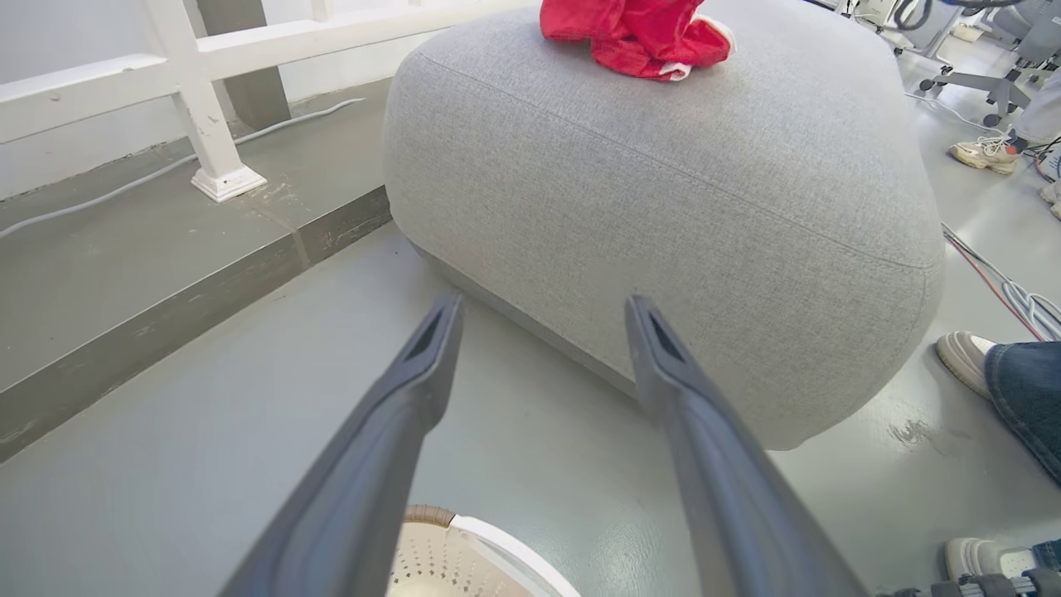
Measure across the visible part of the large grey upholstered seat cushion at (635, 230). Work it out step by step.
Physical span ~ 50.4 cm
Opposite edges: (413, 242), (936, 214)
Apparent span = sqrt((936 - 413)**2 + (242 - 214)**2) = 524 px
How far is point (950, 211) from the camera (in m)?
1.134
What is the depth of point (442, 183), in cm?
41.7
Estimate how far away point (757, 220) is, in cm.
29.6
